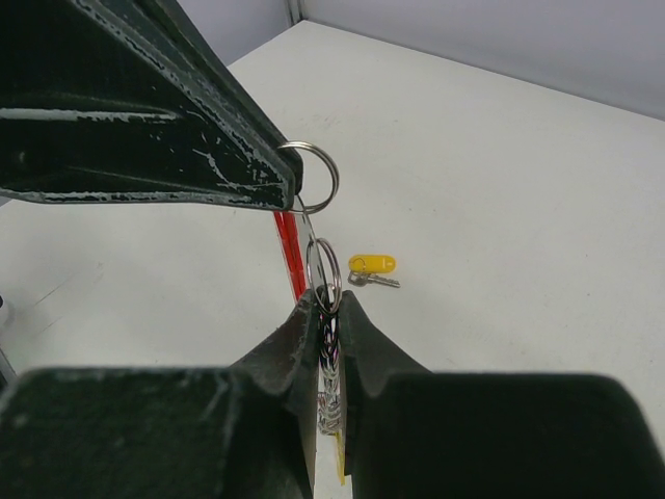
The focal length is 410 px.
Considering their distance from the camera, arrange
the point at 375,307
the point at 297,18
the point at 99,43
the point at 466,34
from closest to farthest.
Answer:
the point at 99,43 → the point at 375,307 → the point at 466,34 → the point at 297,18

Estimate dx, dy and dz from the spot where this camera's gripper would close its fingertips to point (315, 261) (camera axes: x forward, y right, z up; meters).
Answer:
(0.000, -0.005, 0.014)

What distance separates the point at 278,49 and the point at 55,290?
546 mm

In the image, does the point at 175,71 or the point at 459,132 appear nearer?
the point at 175,71

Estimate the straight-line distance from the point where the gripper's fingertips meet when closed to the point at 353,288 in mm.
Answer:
259

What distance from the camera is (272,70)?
0.69 meters

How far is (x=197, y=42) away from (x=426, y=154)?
44.5 centimetres

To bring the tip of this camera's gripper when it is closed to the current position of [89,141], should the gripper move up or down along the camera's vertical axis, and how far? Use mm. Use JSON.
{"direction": "up", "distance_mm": 47}

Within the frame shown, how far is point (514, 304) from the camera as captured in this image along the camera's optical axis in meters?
0.38

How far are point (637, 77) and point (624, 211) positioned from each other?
0.706ft

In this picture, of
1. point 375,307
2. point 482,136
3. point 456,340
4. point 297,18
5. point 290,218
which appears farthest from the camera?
point 297,18

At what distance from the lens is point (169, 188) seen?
0.371ft

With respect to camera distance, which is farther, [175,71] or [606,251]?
[606,251]

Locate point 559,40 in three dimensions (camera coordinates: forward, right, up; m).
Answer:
(0.543, 0.306, 0.288)

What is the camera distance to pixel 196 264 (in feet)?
1.47

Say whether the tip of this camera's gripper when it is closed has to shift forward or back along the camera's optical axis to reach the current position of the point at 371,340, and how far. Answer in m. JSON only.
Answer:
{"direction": "back", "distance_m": 0.053}

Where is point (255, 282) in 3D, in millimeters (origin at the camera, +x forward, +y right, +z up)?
(425, -83, -31)

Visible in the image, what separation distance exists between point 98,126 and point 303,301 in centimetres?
7.5

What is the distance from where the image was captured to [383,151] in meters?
0.53

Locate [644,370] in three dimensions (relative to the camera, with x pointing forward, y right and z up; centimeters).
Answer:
(32.6, 25.3, -9.6)

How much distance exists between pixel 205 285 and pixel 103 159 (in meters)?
0.33

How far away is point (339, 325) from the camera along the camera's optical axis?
0.11 m

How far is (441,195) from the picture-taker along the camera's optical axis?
469 millimetres

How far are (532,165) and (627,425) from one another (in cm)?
51.3

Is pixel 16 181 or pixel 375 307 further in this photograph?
pixel 375 307

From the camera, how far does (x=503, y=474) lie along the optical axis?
0.03 metres

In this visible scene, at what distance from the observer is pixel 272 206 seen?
0.378 feet
